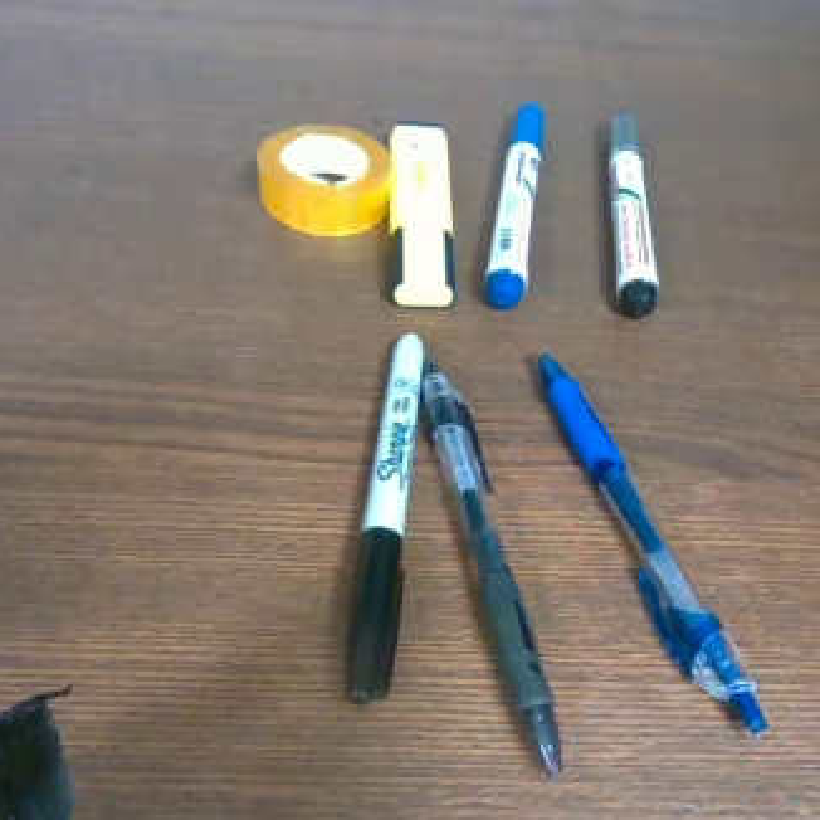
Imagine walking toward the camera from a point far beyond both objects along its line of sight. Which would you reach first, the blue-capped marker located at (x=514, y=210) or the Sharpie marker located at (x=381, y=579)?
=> the blue-capped marker
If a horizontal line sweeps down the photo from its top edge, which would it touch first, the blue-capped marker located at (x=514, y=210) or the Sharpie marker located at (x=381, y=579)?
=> the blue-capped marker
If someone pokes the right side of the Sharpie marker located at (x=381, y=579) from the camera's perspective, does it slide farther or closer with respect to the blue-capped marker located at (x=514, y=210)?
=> farther
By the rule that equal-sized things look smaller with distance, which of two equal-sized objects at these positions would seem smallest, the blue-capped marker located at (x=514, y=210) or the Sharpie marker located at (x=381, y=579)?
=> the blue-capped marker
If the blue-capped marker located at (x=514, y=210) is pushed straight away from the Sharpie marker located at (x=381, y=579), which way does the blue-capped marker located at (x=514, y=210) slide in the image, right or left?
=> right
